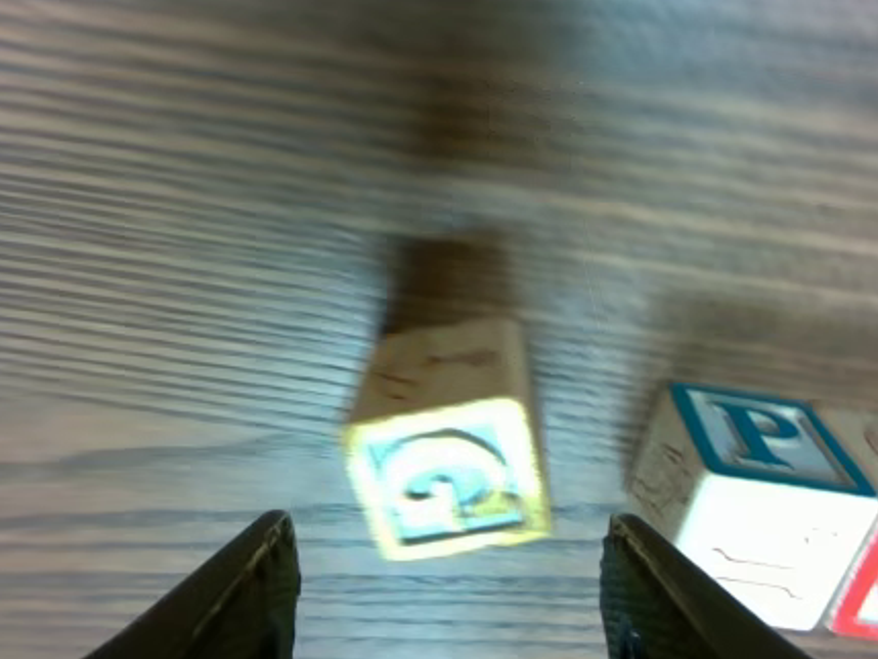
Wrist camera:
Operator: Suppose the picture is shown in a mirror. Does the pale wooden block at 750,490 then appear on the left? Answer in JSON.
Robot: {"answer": "yes"}
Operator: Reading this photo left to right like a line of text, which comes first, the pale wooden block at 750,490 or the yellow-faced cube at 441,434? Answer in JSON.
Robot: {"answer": "the yellow-faced cube"}
